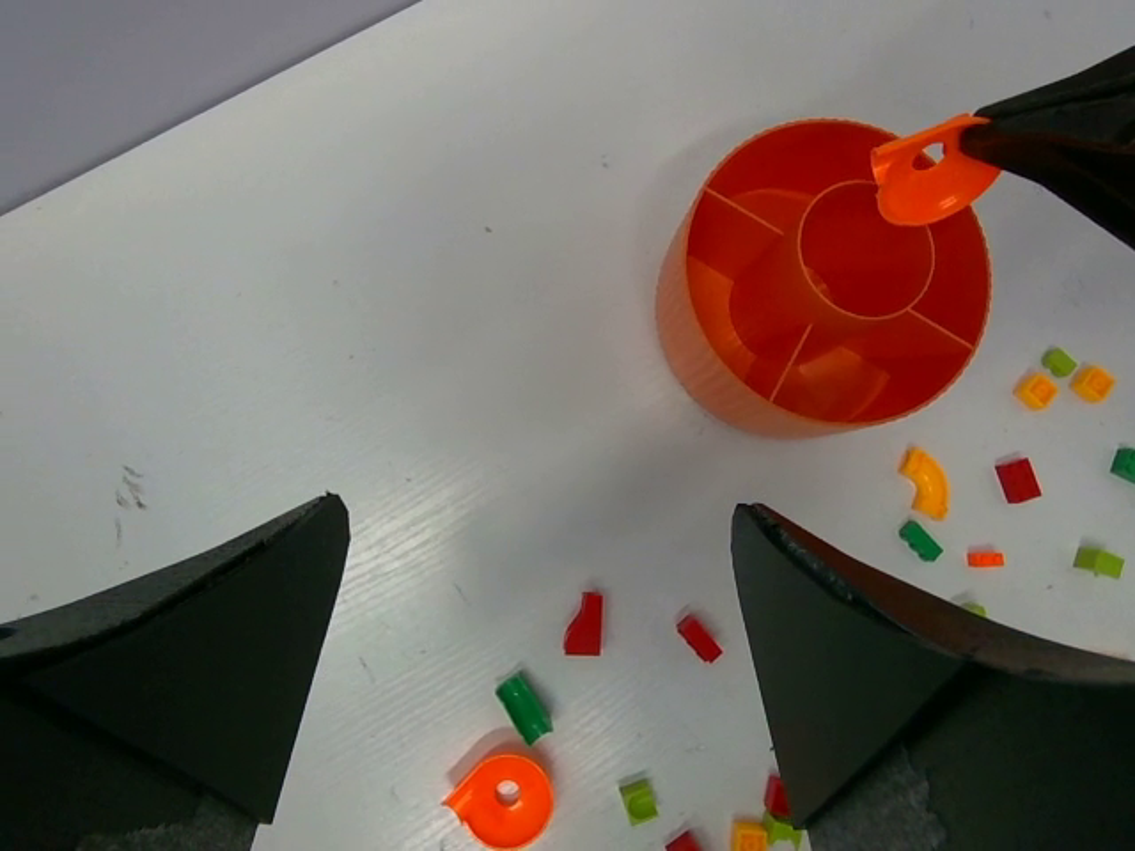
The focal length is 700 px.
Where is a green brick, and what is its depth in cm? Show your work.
Location: (912, 532)
Endpoints: (903, 525), (936, 558)
Span in the image = √((936 − 903)² + (558 − 525)²) = 47 px
Actual span ≈ 2.6 cm
Distance from the camera = focal length × actual span / span in the image = 700 × 2.6 / 47 = 38.7 cm
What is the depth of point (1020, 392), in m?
0.41
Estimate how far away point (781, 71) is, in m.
0.43
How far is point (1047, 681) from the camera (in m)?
0.05
